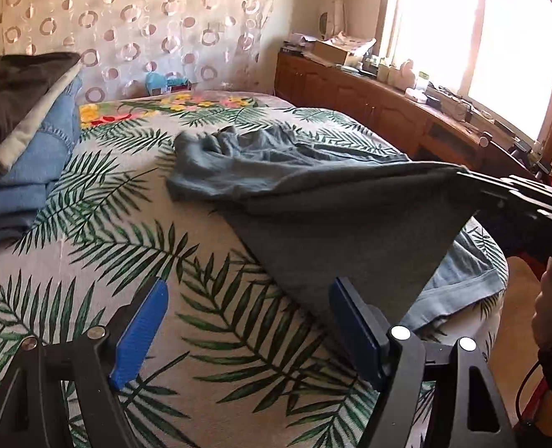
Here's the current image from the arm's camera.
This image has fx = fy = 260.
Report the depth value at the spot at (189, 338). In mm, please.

139 millimetres

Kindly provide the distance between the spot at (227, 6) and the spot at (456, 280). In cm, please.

221.0 centimetres

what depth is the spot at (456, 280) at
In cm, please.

21.0 centimetres

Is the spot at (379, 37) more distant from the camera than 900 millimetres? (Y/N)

Y

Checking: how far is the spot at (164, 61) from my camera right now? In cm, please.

155.8 centimetres

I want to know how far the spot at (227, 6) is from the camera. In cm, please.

144.9 centimetres

